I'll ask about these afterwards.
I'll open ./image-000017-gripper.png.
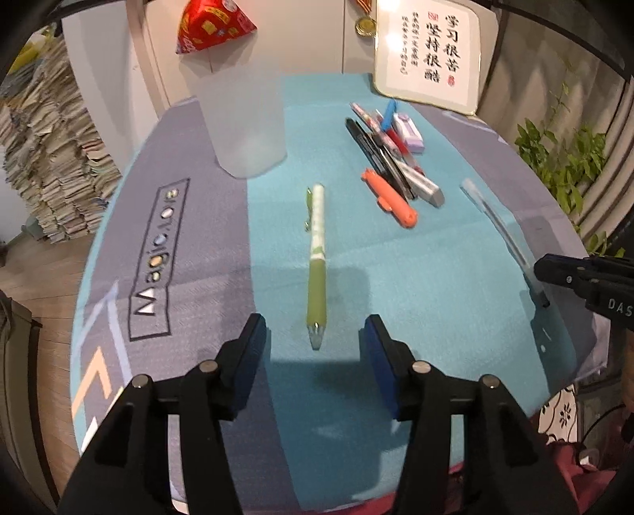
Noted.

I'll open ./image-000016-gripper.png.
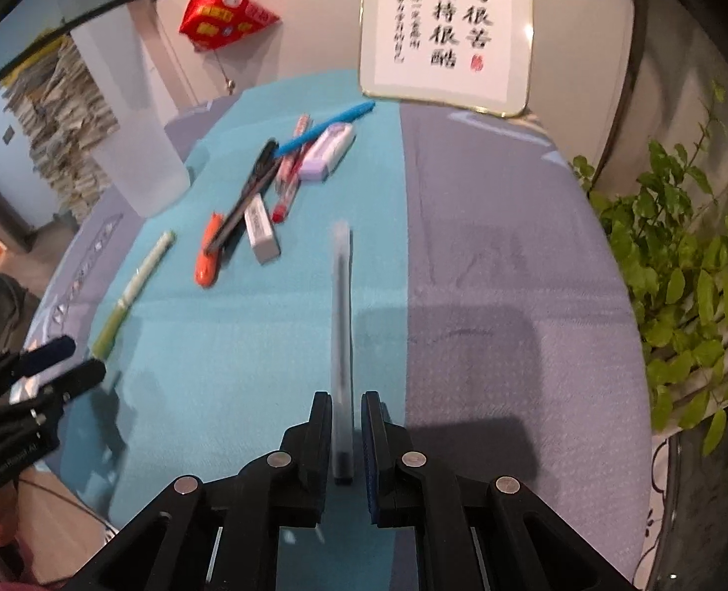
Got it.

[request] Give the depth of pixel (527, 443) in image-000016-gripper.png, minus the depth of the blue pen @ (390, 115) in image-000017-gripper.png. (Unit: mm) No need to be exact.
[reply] -141 mm
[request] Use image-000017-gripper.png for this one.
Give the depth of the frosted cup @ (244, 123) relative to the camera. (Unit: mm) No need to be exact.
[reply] 165 mm
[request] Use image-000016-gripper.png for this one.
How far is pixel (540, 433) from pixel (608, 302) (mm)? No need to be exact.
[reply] 94 mm
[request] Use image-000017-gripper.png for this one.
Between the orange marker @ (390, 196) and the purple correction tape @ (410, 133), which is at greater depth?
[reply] the purple correction tape
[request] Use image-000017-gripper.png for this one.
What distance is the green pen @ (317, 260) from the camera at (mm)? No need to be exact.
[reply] 152 mm
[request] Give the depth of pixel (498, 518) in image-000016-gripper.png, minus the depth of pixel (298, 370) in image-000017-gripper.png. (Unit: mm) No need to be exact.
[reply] -73 mm
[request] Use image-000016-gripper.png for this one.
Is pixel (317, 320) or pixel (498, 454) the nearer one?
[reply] pixel (498, 454)
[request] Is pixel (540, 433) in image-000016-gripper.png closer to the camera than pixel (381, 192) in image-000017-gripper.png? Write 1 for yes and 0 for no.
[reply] 1
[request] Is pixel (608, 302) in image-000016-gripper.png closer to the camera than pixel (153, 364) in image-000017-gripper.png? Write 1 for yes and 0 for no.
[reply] 0
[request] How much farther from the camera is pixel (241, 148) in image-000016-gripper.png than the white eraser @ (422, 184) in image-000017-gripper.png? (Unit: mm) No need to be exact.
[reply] 92 mm
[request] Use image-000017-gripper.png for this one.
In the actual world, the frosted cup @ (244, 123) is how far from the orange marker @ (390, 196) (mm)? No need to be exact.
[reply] 131 mm
